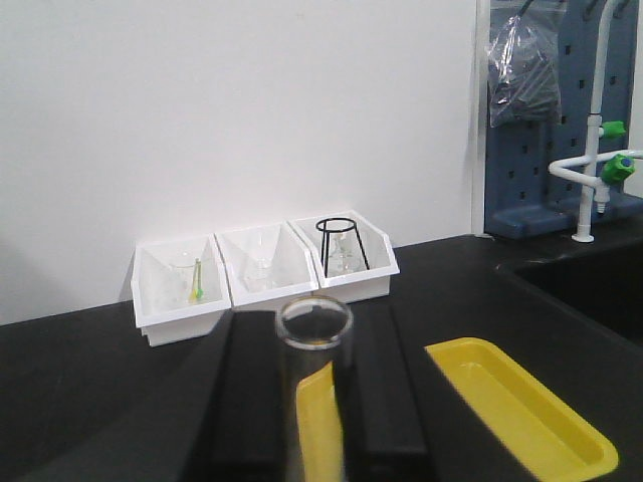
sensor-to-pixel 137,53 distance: 90.9 centimetres
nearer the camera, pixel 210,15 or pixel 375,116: Pixel 210,15
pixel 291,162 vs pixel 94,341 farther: Pixel 291,162
